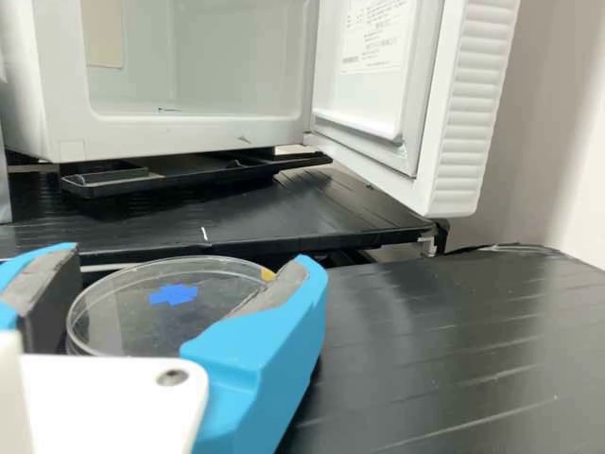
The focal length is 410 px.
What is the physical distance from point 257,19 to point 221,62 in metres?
0.09

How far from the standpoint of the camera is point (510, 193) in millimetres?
349

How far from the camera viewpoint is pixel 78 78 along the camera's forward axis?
0.32m

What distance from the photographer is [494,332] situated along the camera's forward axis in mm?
191

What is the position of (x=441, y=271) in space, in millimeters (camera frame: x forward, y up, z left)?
(251, -28, -82)

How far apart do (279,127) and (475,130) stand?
0.990ft

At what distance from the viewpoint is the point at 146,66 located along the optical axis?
0.63m

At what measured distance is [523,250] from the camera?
0.959ft

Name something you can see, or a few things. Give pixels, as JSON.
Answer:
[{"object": "clear dish", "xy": [133, 316]}]

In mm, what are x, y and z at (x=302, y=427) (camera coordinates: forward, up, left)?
(133, -65, 1)

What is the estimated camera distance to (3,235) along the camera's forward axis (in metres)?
0.29

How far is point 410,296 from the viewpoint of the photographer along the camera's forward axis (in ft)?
0.72

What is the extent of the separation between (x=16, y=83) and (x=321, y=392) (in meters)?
0.33

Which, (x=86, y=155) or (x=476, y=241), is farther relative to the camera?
(x=476, y=241)

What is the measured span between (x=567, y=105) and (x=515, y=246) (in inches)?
4.24

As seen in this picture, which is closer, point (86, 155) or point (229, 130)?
point (86, 155)

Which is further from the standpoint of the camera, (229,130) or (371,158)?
(229,130)

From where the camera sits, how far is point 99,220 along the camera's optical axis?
1.065 feet
